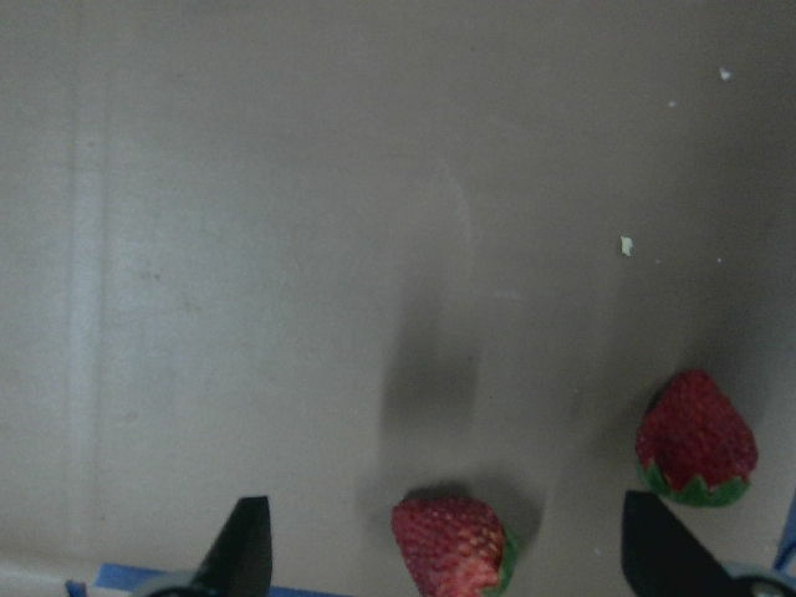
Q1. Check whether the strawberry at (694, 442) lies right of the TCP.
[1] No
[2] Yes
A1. 2

